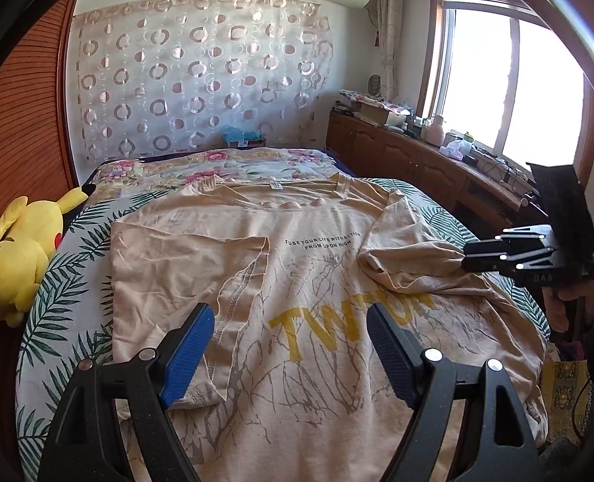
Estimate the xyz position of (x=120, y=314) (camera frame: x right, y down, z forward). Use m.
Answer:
(-0.148, 0.061, 0.152)

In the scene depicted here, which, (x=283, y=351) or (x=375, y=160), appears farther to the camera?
(x=375, y=160)

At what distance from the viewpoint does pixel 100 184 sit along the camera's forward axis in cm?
83.5

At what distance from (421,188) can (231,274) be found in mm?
1525

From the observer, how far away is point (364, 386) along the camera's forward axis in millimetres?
142

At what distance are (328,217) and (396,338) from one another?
25.5 centimetres

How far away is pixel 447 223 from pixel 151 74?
6.887 feet

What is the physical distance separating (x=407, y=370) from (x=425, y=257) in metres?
0.227

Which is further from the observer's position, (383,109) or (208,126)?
(208,126)

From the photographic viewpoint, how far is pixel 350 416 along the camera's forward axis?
0.409ft

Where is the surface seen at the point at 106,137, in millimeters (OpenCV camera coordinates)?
(-1576, -880, 1364)

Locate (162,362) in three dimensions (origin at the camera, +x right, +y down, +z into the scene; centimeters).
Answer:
(-4.6, 4.1, 6.4)

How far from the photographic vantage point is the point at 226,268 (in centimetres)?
22.0

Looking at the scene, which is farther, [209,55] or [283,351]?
[209,55]

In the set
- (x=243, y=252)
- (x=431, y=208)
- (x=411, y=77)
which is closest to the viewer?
(x=243, y=252)

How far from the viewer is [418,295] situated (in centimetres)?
22.8

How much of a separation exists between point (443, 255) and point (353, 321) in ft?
0.502

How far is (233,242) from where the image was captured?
0.827 feet

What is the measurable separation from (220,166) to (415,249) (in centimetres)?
112.4

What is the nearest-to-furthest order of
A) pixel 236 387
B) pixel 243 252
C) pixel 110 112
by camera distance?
pixel 236 387 → pixel 243 252 → pixel 110 112

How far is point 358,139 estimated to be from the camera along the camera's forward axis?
1.856m

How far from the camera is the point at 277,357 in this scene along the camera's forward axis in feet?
0.519

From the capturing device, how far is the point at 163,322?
161 millimetres
